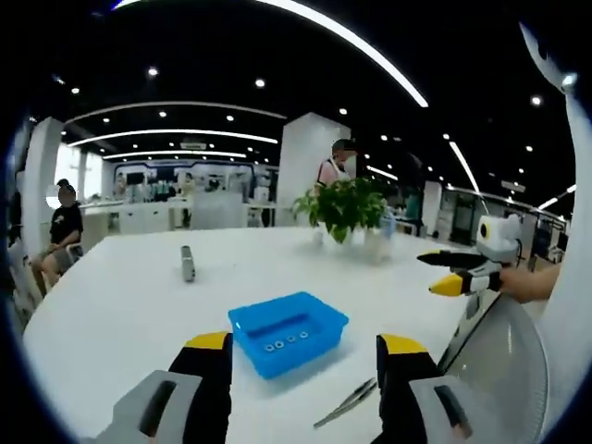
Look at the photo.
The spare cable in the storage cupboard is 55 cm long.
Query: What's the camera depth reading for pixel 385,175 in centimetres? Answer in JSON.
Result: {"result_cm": 473.8}
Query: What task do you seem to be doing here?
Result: I seem to be getting ready to handle the small rings in the blue tray, perhaps with the tweezers.
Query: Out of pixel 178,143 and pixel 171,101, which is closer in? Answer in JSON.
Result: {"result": "pixel 171,101"}
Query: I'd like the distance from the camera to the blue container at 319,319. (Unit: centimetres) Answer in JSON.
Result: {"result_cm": 35.2}
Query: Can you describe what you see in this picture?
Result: A white table in a large open office holds a blue tray with small rings in it, tweezers, a small grey object and a leafy green plant, with grippers around the edge and people in the background.
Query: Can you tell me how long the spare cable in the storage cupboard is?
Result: The spare cable in the storage cupboard is 55 cm long.
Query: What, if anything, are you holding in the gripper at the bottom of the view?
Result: Nothing
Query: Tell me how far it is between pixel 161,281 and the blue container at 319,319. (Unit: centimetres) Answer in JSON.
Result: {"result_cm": 42.2}
